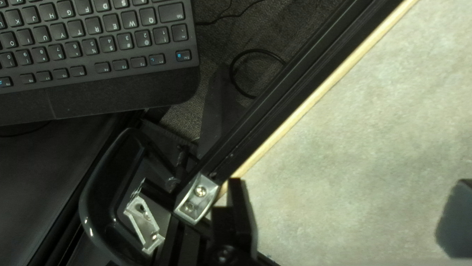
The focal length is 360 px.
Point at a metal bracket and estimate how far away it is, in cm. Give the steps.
Pixel: (198, 200)
Opposite edges: (182, 218), (211, 179)
Size in the image = sqrt((211 - 182)**2 + (218 - 179)**2) = 49 px
Actual size ~ 3.5 cm
Depth = focal length * actual size / size in the image = 360 * 3.5 / 49 = 25.7 cm
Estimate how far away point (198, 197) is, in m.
0.26
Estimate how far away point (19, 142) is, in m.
0.79
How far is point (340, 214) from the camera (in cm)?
26.8
